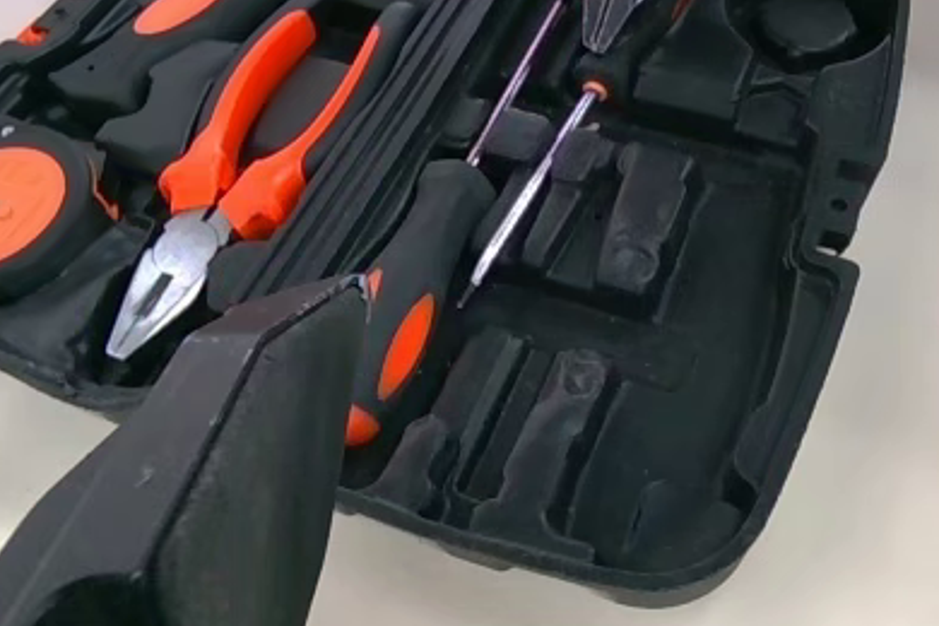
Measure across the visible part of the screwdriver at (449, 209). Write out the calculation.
Real size ~ 2.0 cm
Edges: (414, 194), (478, 222)
Size in the image = sqrt((478 - 414)**2 + (222 - 194)**2) = 70 px
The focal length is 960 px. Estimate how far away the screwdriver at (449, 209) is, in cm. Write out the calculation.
Depth = focal length * real size / size in the image = 960 * 2.0 / 70 = 27.4 cm
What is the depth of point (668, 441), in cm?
24.9
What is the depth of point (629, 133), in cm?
30.9
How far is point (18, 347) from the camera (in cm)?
25.5
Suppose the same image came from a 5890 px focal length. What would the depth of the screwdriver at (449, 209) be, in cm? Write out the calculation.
Depth = focal length * real size / size in the image = 5890 * 2.0 / 70 = 168.3 cm
